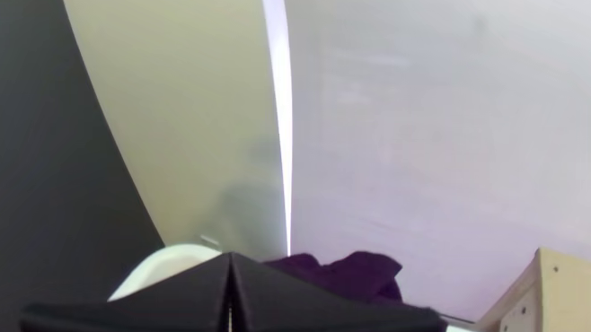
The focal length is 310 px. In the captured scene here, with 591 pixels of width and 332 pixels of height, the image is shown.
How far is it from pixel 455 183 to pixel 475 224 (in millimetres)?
83

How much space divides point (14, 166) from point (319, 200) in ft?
2.274

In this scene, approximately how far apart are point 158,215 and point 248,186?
46.9 centimetres

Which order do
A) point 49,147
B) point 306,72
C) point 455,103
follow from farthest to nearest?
point 49,147 → point 306,72 → point 455,103

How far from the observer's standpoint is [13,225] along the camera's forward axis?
515mm

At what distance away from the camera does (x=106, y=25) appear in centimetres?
52.4

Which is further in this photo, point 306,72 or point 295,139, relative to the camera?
point 295,139

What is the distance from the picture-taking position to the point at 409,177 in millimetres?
440

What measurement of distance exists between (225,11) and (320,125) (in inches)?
8.67

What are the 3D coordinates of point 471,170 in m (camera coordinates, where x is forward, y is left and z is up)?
(0.387, -0.250, -0.002)

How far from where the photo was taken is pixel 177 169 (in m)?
0.712

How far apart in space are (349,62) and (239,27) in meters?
0.170

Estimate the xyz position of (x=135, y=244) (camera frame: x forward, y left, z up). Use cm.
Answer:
(91.1, 52.8, -26.4)

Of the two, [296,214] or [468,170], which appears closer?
[468,170]

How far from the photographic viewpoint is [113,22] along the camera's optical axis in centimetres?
51.0

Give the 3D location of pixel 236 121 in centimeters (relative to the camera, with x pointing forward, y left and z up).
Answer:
(53.6, 10.2, 7.9)

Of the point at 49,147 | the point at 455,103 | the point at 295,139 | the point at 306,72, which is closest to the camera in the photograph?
the point at 455,103

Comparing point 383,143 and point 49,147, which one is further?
point 49,147

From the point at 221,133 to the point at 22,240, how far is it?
595mm

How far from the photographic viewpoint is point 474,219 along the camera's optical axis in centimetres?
42.0

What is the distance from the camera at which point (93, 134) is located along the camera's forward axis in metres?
0.709

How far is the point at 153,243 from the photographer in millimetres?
984

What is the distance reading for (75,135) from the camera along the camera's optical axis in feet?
2.152
